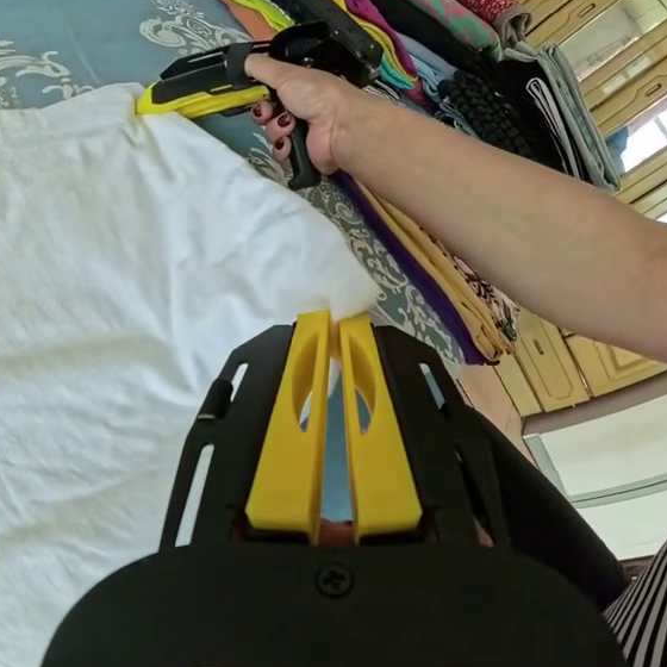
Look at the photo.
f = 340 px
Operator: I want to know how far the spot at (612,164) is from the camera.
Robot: 62.5 centimetres.
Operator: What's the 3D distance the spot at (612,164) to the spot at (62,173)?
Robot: 109.8 centimetres.
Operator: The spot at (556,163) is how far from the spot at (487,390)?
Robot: 135.0 centimetres.
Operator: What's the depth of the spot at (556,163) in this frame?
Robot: 71.8 centimetres.
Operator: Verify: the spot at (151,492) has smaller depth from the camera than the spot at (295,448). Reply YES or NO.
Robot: NO.
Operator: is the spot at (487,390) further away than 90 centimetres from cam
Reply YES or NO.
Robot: YES.
